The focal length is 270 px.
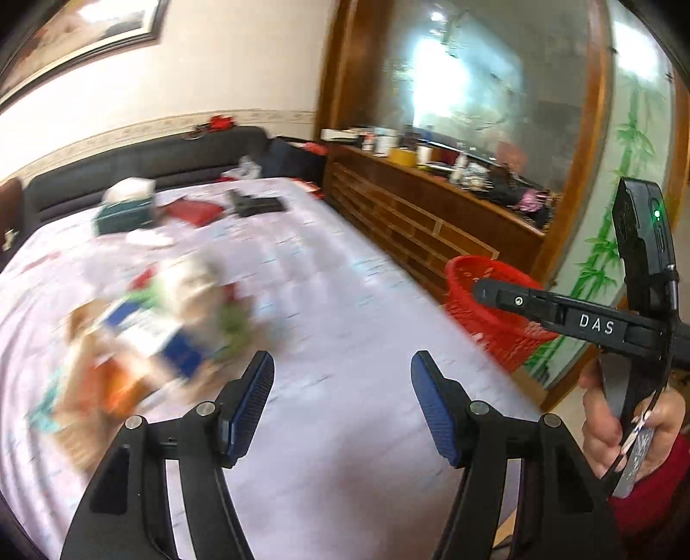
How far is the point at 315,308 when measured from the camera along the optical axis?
0.32 m

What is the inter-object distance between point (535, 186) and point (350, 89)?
1103 millimetres

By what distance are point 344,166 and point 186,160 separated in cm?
91.7

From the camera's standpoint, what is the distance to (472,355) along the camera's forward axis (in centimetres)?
27.9

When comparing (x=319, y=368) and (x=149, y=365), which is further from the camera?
(x=319, y=368)

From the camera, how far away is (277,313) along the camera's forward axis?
11.84 inches

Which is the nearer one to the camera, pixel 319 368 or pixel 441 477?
pixel 441 477

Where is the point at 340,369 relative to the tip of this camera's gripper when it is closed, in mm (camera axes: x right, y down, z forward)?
(-2, 47, 120)

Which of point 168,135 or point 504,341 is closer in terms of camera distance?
point 504,341

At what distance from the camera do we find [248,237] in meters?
0.44

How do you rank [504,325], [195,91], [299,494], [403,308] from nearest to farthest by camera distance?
[299,494], [504,325], [403,308], [195,91]

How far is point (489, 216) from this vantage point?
2.025 ft

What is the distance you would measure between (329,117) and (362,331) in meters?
1.45

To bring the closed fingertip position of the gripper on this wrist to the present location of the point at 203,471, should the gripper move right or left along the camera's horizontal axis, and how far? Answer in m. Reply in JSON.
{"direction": "left", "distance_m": 0.035}

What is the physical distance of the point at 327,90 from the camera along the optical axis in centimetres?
129.1

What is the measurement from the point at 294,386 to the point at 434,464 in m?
0.14

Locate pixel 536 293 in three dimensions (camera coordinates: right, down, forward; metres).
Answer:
(0.121, 0.004, 0.134)

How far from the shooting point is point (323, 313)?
313mm

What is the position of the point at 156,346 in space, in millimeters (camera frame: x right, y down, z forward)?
(-132, 42, 149)

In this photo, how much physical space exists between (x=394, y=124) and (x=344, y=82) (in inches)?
16.71

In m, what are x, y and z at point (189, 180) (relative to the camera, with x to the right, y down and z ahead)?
(-0.871, -0.600, 1.233)

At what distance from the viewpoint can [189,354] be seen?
0.17 metres

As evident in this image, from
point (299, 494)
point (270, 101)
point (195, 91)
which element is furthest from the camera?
point (270, 101)

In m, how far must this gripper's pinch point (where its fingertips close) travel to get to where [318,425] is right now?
0.11

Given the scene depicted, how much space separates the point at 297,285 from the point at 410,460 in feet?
0.83

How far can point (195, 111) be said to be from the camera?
4.033 ft

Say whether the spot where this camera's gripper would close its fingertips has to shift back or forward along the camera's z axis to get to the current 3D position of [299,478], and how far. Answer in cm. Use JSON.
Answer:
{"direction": "forward", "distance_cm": 2.8}
